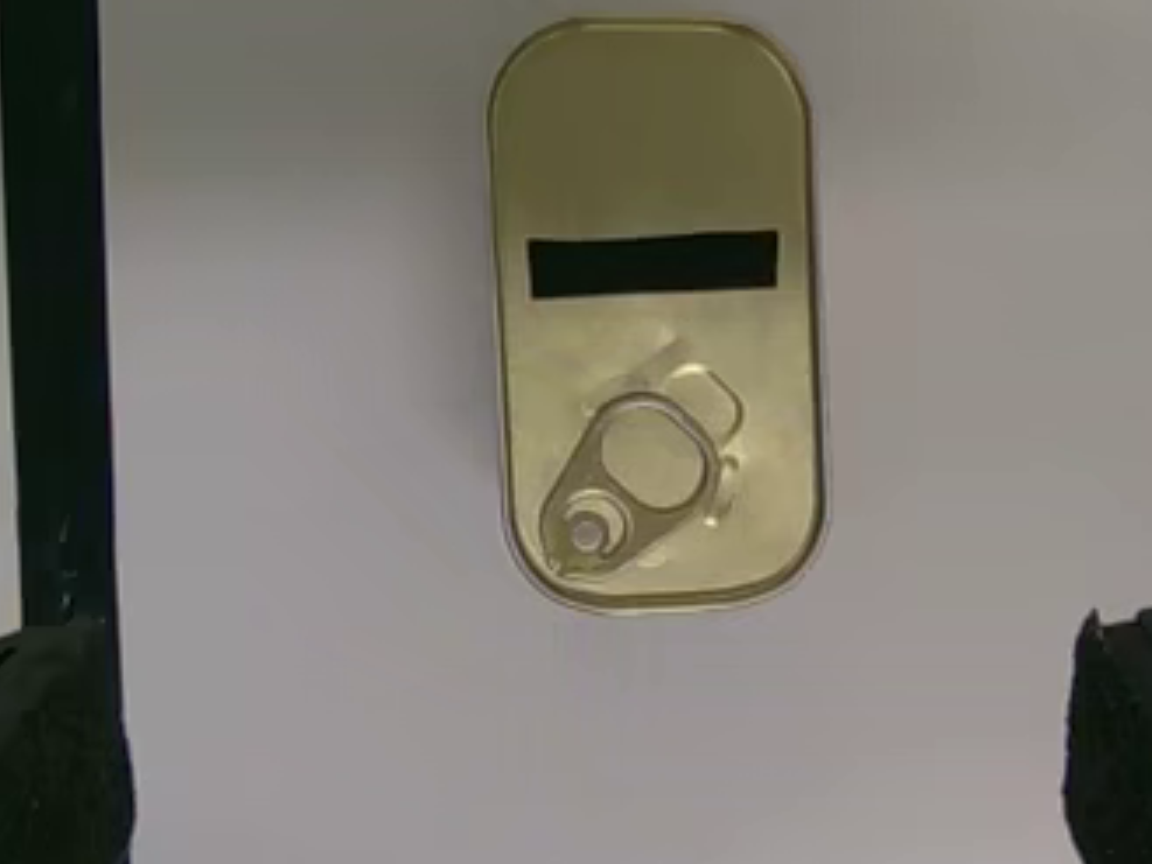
the tin, width 5.5 cm
how long the tin in real life 10.0 cm
How far is the tin from me, looking through this camera? 23.7 cm
